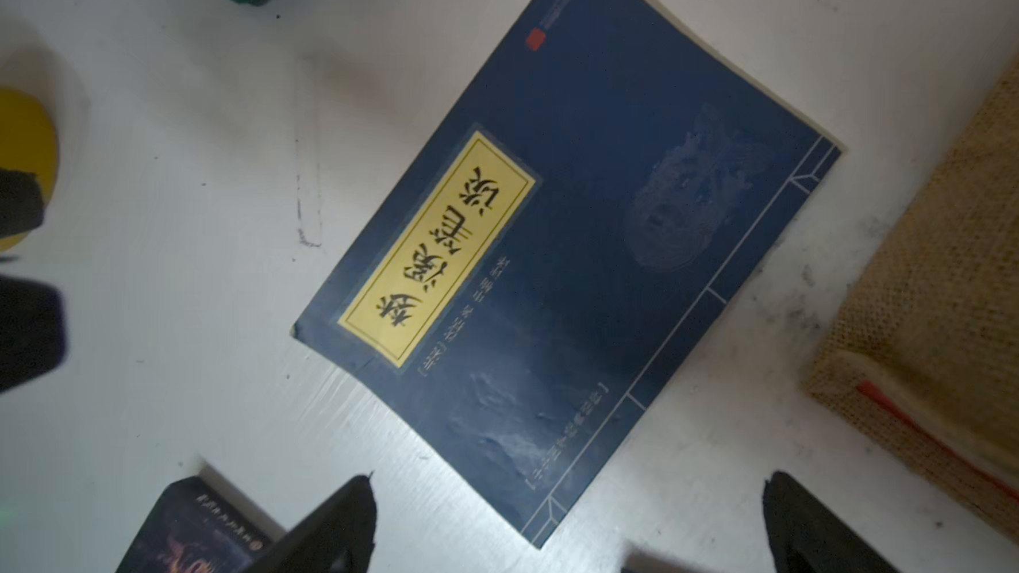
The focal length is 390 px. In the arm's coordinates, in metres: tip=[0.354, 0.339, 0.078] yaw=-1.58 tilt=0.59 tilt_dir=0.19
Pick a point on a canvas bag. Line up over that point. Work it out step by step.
Canvas bag: pixel (986, 253)
Going straight down, the gripper lands at: (583, 432)
Gap right in the image ≈ 0.112 m
Gap up in the image ≈ 0.060 m
Image right, in the arm's axes = (cos(yaw), sin(yaw)) = (cos(-1.58), sin(-1.58)) = (-0.009, -1.000)
Image up, in the arm's axes = (-sin(yaw), cos(yaw)) = (1.000, -0.009)
Move = gap right × image right + gap up × image up = 0.112 × (-0.009, -1.000) + 0.060 × (1.000, -0.009) = (0.059, -0.113) m
New position = tip + move = (0.354, 0.339) + (0.059, -0.113) = (0.413, 0.226) m
Distance to move = √(0.059² + (-0.113)²) = 0.127 m
Already lined up (within 0.02 m)? 0.127 ≥ 0.02, so no
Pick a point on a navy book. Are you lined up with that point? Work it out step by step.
Navy book: pixel (566, 229)
Going straight down, the gripper lands at: (583, 432)
Gap right in the image ≈ -0.006 m
Gap up in the image ≈ 0.078 m
Image right, in the arm's axes = (cos(yaw), sin(yaw)) = (cos(-1.58), sin(-1.58)) = (-0.009, -1.000)
Image up, in the arm's axes = (-sin(yaw), cos(yaw)) = (1.000, -0.009)
Move = gap right × image right + gap up × image up = -0.006 × (-0.009, -1.000) + 0.078 × (1.000, -0.009) = (0.078, 0.005) m
New position = tip + move = (0.354, 0.339) + (0.078, 0.005) = (0.432, 0.344) m
Distance to move = √(0.078² + 0.005²) = 0.078 m
Lined up (within 0.02 m)? 0.078 ≥ 0.02, so no
